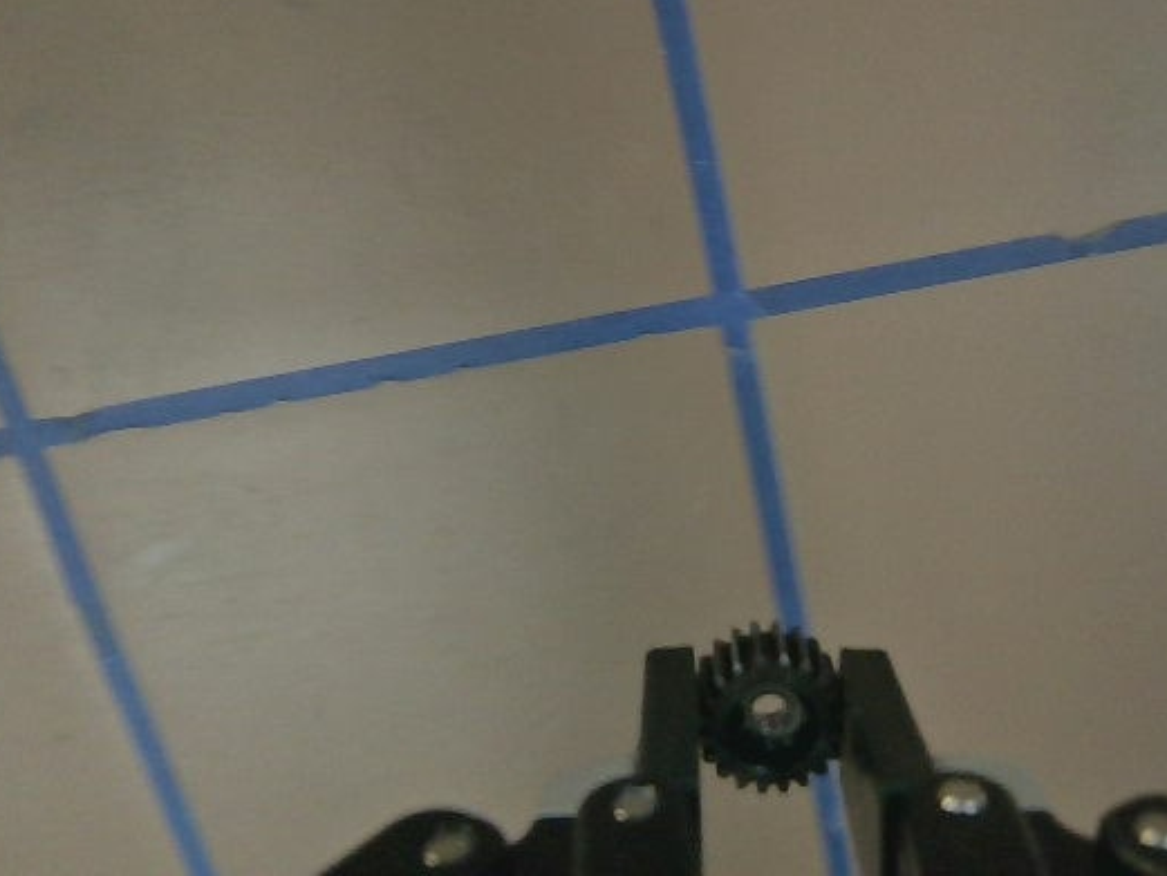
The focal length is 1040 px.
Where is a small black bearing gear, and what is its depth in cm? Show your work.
Location: (767, 679)
Edge pixels: (769, 628), (769, 785)
Size in the image = 785 - 628 = 157 px
Real size ≈ 2.1 cm
Depth = focal length * real size / size in the image = 1040 * 2.1 / 157 = 13.9 cm
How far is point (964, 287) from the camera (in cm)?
33.6
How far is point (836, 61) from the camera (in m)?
0.316
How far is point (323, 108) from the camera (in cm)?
31.7
